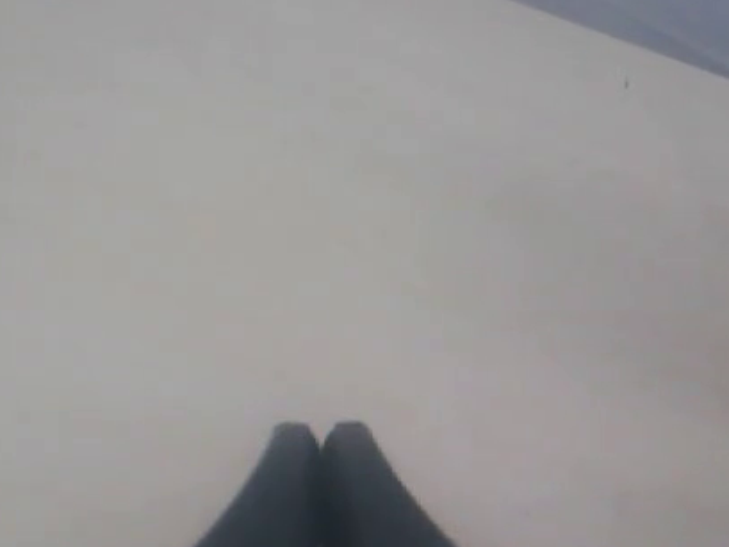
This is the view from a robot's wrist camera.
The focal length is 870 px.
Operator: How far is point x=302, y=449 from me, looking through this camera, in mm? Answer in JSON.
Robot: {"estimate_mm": 110}
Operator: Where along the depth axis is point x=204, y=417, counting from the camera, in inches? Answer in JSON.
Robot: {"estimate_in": 11.6}
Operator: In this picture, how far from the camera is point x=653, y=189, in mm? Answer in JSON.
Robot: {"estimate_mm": 525}
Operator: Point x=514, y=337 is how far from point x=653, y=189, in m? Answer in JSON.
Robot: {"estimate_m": 0.196}
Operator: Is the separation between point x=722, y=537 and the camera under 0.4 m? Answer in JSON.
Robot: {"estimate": true}
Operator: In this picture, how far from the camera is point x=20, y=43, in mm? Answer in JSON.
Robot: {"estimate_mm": 416}
